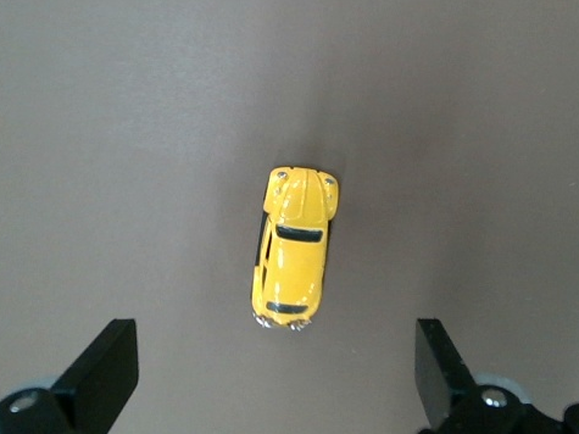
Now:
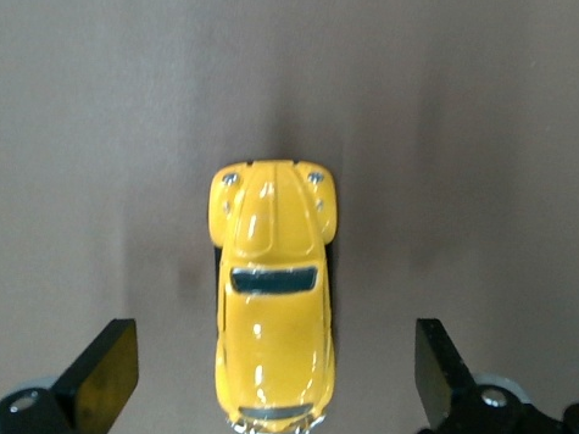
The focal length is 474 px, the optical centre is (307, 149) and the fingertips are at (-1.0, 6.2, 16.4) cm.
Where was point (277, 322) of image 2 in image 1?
[296, 257]
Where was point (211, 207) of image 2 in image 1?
[268, 190]
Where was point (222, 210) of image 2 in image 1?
[275, 192]
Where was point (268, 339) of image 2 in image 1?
[289, 266]
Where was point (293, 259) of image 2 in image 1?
[310, 224]
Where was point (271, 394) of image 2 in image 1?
[282, 298]
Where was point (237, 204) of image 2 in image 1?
[284, 190]
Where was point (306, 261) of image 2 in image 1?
[317, 227]
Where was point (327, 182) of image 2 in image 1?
[335, 185]
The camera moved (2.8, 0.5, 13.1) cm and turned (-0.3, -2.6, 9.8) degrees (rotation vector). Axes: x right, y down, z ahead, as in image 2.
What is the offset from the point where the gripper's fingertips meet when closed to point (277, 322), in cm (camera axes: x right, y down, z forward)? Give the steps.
Same point in image 1: (296, 257)
Lens distortion: small
Without the rotation = (296, 257) rotated by (0.3, 2.6, -9.8) degrees = (336, 253)
Shift in y = 253 − 322 = -69 px
Pixels from centre = 253 − 149 = 104 px
Depth = (focal length × move down − pixels from centre × move ahead) ÷ shift = (474 × 0.5 − 104 × 13.1) ÷ (-69) = (237 − 1362.4) ÷ (-69) = -1125.4 ÷ (-69) = 16.3 cm
Right of the camera = (x − centre x) × depth ÷ focal length = (277 − 307) × 16.3 ÷ 474 = -1.0 cm
Down from the camera = (y − centre y) × depth ÷ focal length = (322 − 149) × 16.3 ÷ 474 = 5.9 cm
Offset = (right, down, depth) − fingertips = (-1.0, 5.9, 16.3) − (-1.0, 6.2, 16.4) = (0.0, -0.3, -0.1) cm
Between the fingers? yes
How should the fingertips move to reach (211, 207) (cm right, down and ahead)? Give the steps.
Same point in image 1: (268, 190)
Lens distortion: small
Without the rotation = (268, 190) rotated by (0.3, 2.6, -9.8) degrees = (297, 192)
Shift in x = 297 − 211 = 86 px
Pixels from centre = 297 − 307 = -10 px
Depth = (focal length × move right − pixels from centre × move ahead) ÷ shift = (474 × 2.8 − (-10) × 13.1) ÷ 86 = (1327.2 − (-131)) ÷ 86 = 1458.2 ÷ 86 = 17.0 cm
Right of the camera = (x − centre x) × depth ÷ focal length = (211 − 307) × 17.0 ÷ 474 = -3.4 cm
Down from the camera = (y − centre y) × depth ÷ focal length = (207 − 149) × 17.0 ÷ 474 = 2.1 cm
Offset = (right, down, depth) − fingertips = (-3.4, 2.1, 17.0) − (-1.0, 6.2, 16.4) = (-2.4, -4.1, 0.6) cm
Between the fingers? no
